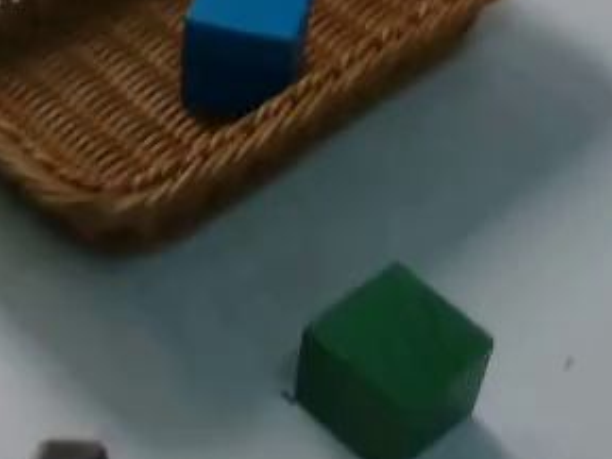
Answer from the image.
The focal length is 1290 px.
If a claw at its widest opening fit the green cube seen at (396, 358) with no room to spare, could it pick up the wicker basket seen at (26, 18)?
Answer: No
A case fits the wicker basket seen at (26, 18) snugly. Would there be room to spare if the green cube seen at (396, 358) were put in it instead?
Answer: Yes
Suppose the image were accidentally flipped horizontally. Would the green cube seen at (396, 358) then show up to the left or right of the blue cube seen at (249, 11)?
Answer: Left
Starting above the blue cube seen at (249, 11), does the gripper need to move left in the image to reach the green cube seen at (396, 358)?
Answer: No
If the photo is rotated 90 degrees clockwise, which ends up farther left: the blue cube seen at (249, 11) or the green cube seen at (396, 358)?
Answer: The green cube
